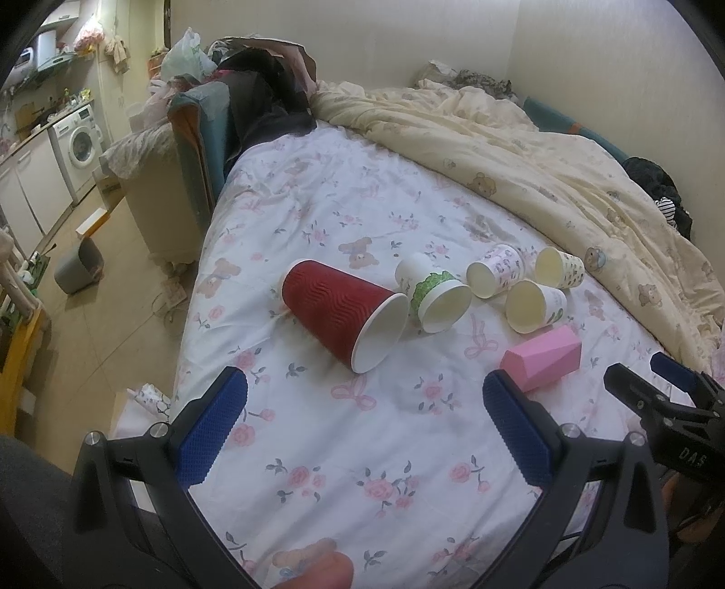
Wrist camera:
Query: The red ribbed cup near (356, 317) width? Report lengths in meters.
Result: Around 0.074 meters.
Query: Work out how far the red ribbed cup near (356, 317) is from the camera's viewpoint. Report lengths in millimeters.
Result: Around 235 millimeters.
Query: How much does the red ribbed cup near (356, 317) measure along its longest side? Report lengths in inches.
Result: Around 5.3 inches.
